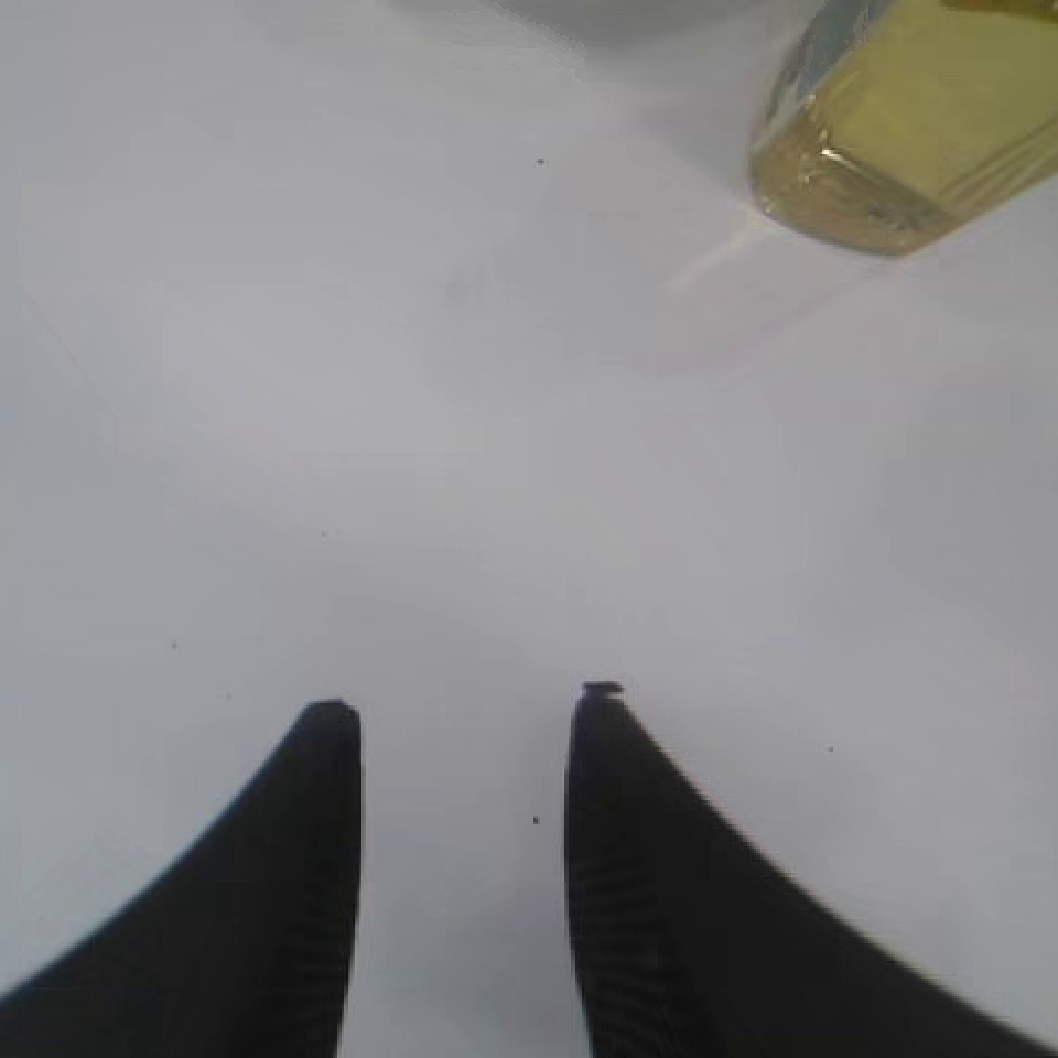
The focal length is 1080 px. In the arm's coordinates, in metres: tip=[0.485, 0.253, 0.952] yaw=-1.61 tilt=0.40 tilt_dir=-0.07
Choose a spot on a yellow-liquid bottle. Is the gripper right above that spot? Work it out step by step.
Yellow-liquid bottle: at (918, 111)
Going straight down, the gripper lands at: (448, 625)
Offset right in the picture ~ 0.103 m
Offset up in the picture ~ 0.121 m
Picture right, in the arm's axes = (cos(yaw), sin(yaw)) = (cos(-1.61), sin(-1.61)) = (-0.039, -0.999)
Picture up, in the arm's axes = (-sin(yaw), cos(yaw)) = (0.999, -0.039)
Move = offset right * picture right + offset up * picture up = 0.103 * (-0.039, -0.999) + 0.121 * (0.999, -0.039) = (0.117, -0.108) m
New position = tip + move = (0.485, 0.253) + (0.117, -0.108) = (0.602, 0.145) m
Distance to move = sqrt(0.117**2 + (-0.108)**2) = 0.159 m
Lined up (within 0.02 m)? 0.159 >= 0.02, so no
